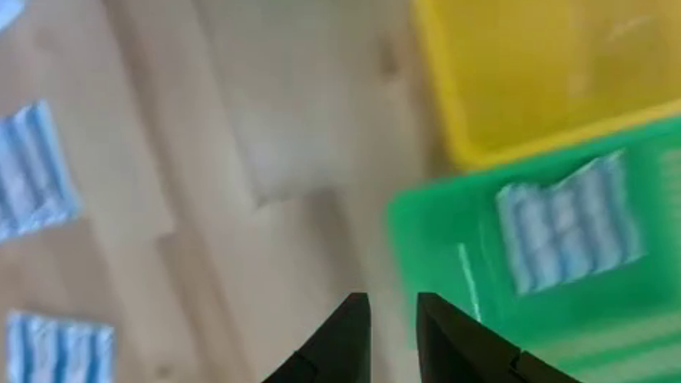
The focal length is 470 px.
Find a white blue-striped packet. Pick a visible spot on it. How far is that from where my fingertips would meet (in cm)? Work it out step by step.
Where the fingertips would meet: pixel (405, 321), depth ≈ 10.9 cm
White blue-striped packet: pixel (60, 349), depth ≈ 25.5 cm
Ahead = object depth − fingertip depth = 25.5 − 10.9 = 14.6 cm
Right of the fingertips ≈ -17.5 cm
Down from the fingertips ≈ 4.1 cm
Total distance = √(ahead² + right² + down²) = √(14.6² + (-17.5)² + 4.1²) = 23.2 cm
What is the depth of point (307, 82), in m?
0.23
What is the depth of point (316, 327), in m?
0.25
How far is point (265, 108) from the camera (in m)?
0.24
